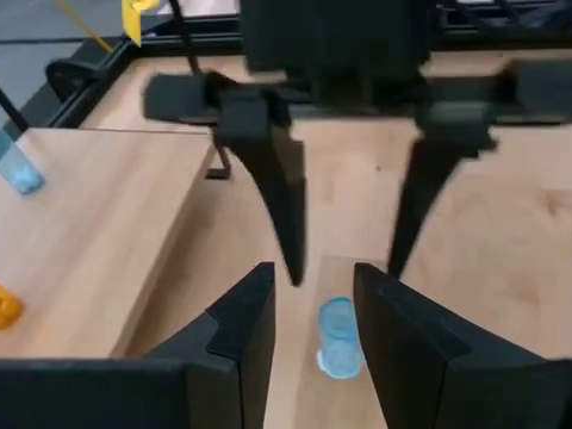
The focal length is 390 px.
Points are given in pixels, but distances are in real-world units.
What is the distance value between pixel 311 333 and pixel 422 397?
0.187m

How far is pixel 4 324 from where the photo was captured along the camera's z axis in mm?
223

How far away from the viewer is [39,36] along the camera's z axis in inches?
105.47

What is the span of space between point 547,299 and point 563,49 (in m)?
0.301

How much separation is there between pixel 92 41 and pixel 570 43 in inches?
111.24

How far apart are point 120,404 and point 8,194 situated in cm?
34.2

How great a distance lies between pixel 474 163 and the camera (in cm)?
32.1

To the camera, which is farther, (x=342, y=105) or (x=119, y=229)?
(x=119, y=229)

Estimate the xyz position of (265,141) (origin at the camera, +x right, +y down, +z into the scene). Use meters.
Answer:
(-0.009, -0.030, 0.156)

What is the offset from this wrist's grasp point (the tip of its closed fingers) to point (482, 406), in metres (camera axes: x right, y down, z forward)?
(0.018, 0.005, -0.059)

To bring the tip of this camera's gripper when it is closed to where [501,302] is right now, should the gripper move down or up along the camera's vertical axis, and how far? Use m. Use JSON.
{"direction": "down", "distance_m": 0.035}

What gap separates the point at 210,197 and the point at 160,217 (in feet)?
0.244

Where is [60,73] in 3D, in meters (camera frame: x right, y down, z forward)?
(-0.274, -0.171, 0.459)

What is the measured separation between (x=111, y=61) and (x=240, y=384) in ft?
1.713

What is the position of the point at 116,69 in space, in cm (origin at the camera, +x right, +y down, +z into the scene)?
(-21.6, -18.4, 48.4)

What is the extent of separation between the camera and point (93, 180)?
0.988ft

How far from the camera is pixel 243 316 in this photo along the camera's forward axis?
7.3 cm

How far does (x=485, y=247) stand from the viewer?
0.272 m

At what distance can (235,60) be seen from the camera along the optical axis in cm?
47.5

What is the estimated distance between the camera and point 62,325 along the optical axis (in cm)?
22.1

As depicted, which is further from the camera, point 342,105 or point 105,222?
point 105,222

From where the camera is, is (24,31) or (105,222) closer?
(105,222)

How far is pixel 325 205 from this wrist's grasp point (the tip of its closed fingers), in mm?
207

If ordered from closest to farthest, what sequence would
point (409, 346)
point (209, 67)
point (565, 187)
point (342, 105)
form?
point (409, 346) < point (342, 105) < point (565, 187) < point (209, 67)

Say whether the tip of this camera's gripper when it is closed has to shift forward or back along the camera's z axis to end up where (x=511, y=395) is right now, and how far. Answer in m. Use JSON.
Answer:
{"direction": "back", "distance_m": 0.065}

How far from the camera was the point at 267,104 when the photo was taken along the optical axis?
16.0cm

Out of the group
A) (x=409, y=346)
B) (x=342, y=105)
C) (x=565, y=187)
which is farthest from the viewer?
(x=565, y=187)
